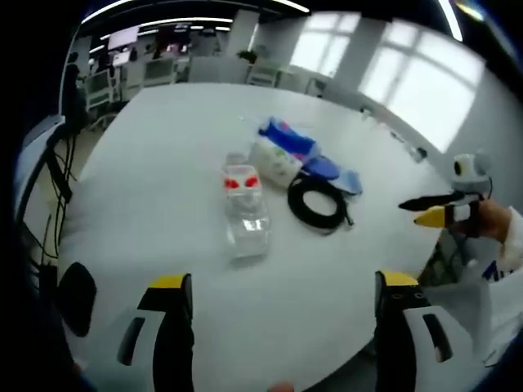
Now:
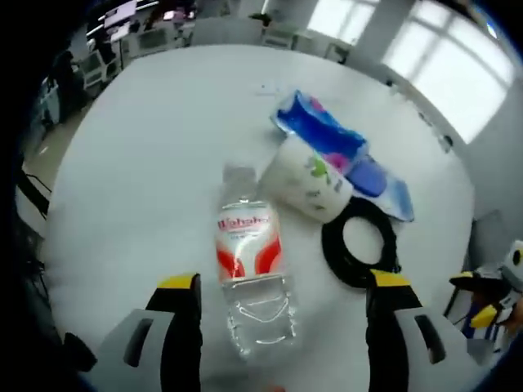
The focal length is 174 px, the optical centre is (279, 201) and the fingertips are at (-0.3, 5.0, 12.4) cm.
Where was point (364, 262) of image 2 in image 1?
[320, 214]
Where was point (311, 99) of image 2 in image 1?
[281, 122]
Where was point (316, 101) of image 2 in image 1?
[285, 123]
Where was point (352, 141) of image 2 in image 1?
[306, 143]
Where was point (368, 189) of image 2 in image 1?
[323, 174]
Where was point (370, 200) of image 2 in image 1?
[324, 181]
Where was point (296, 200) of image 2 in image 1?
[267, 170]
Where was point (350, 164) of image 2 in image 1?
[306, 157]
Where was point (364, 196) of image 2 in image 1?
[321, 178]
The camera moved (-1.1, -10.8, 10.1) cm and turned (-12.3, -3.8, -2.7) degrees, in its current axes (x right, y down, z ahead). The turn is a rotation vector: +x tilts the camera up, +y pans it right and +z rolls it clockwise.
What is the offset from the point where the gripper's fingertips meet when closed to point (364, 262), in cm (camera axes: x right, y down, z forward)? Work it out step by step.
Match in image 1: (320, 214)
Lens distortion: too large to triangulate
Depth ≈ 17.7 cm
Right of the camera ≈ 9.9 cm
Down from the camera ≈ 7.2 cm
From the fingertips = (right, down, depth) - fingertips = (9.9, 7.2, 17.7) - (-0.3, 5.0, 12.4) = (10.2, 2.2, 5.3) cm
Would closing now pinch that exact spot? no
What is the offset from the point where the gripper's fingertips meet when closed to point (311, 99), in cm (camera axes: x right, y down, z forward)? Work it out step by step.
Match in image 1: (281, 122)
Lens distortion: too large to triangulate
Depth ≈ 25.2 cm
Right of the camera ≈ 5.5 cm
Down from the camera ≈ -17.1 cm
From the fingertips = (right, down, depth) - fingertips = (5.5, -17.1, 25.2) - (-0.3, 5.0, 12.4) = (5.8, -22.1, 12.8) cm
Would closing now pinch that exact spot? no
